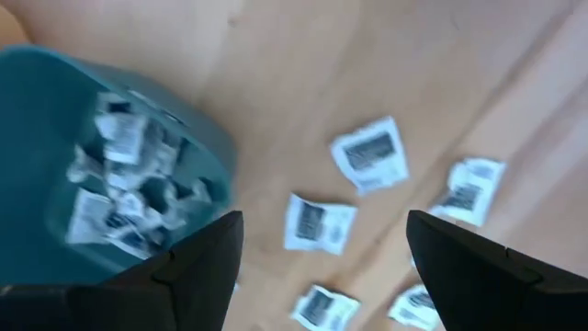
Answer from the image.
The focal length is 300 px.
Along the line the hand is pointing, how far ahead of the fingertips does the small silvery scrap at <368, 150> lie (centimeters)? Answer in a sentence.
Ignoring sideways offset, the small silvery scrap at <368, 150> is ahead of the fingertips along the approach axis by 12.4 cm.
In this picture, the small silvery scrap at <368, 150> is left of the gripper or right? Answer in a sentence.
To line up with the small silvery scrap at <368, 150>, the gripper must shift right.
